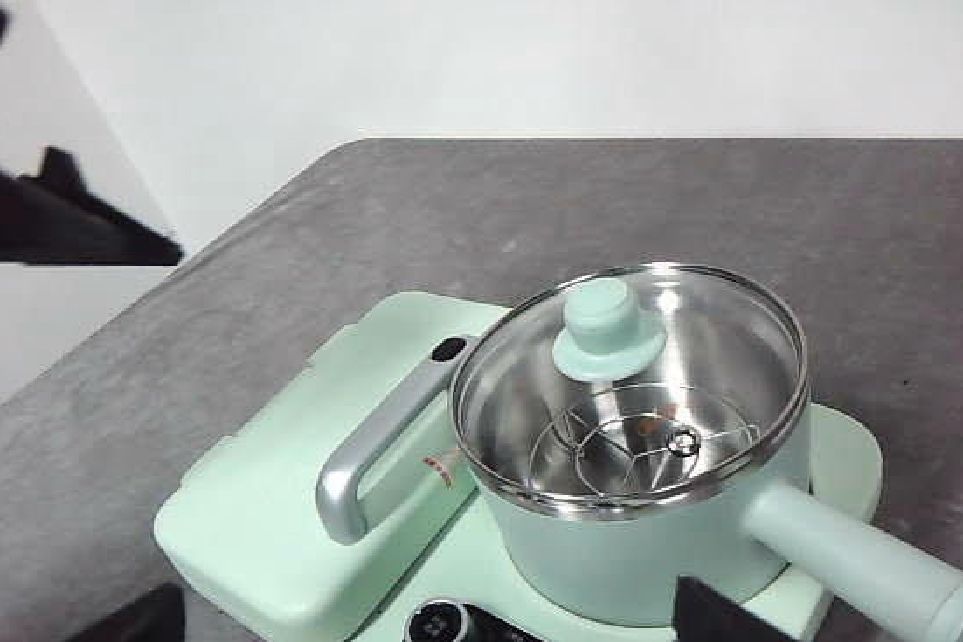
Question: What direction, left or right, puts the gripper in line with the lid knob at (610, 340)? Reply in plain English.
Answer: To reach the lid knob at (610, 340), the hand has to go right.

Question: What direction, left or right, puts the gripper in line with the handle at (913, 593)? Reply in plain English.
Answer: To reach the handle at (913, 593), the hand has to go right.

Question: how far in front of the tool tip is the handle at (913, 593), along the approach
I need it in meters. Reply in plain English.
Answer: The remaining forward travel before the fingers are even with the handle at (913, 593) is 0.120 m.

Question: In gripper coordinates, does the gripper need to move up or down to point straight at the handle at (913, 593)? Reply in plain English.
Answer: In gripper coordinates, the vertical direction toward the handle at (913, 593) is down.

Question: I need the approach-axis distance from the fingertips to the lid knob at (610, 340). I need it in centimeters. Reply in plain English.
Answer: Ignoring sideways offset, the lid knob at (610, 340) is ahead of the fingertips along the gripper's axis by 21.3 cm.

